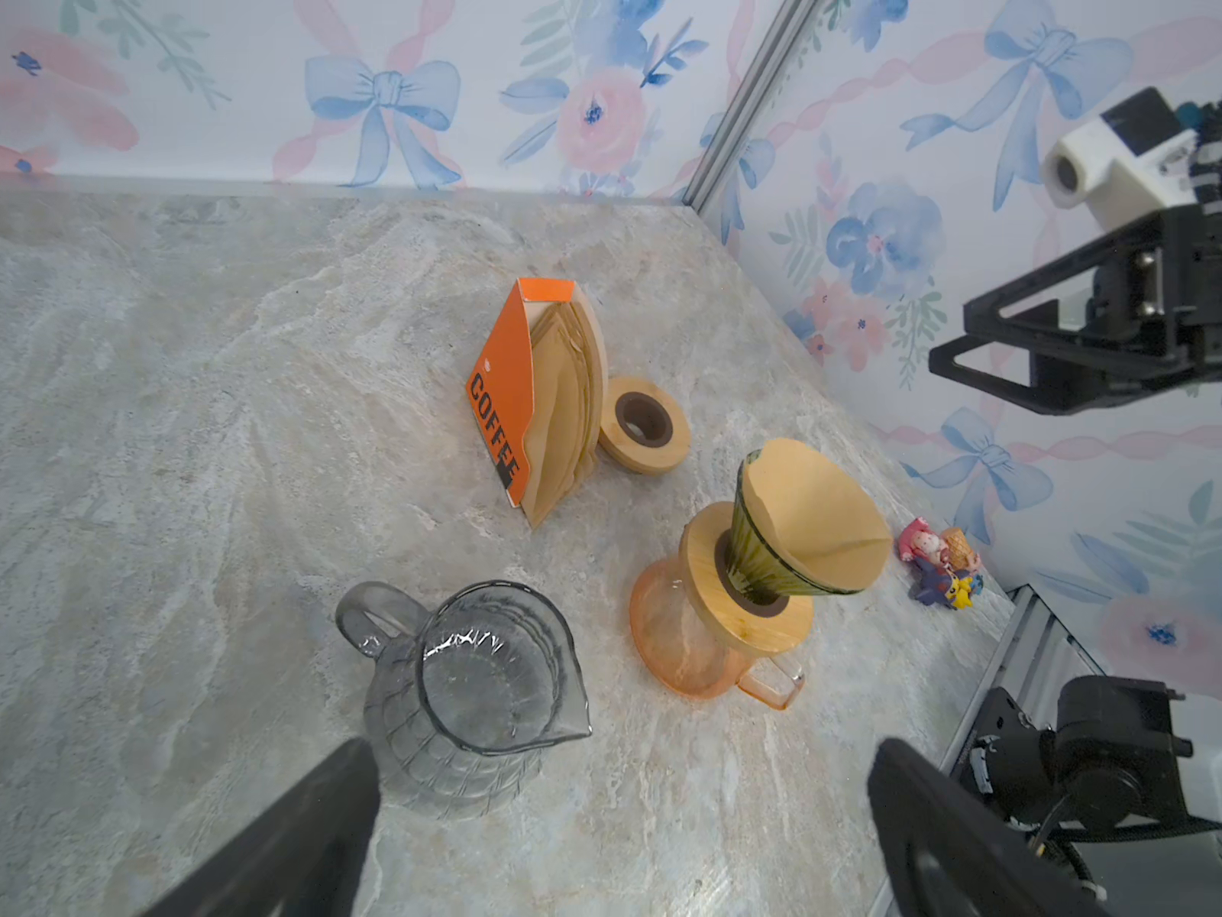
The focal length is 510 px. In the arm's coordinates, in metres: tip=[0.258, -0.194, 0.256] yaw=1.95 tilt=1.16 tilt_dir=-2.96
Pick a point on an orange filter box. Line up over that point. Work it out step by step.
Orange filter box: pixel (516, 380)
Spot straight below the gripper: (431, 853)
Error right in the picture ≈ -0.008 m (measured parallel to the ground, though from here the point appears right of the landing spot)
Error up in the picture ≈ 0.257 m
Picture right, in the arm's axes = (cos(yaw), sin(yaw)) = (cos(1.95), sin(1.95)) = (-0.370, 0.929)
Picture up, in the arm's axes = (-sin(yaw), cos(yaw)) = (-0.929, -0.370)
Move = error right × picture right + error up × picture up = -0.008 × (-0.370, 0.929) + 0.257 × (-0.929, -0.370) = (-0.236, -0.103) m
New position = tip + move = (0.258, -0.194) + (-0.236, -0.103) = (0.022, -0.297) m
Distance to move = √((-0.236)² + (-0.103)²) = 0.257 m
Already lined up (within 0.02 m)? 0.257 ≥ 0.02, so no
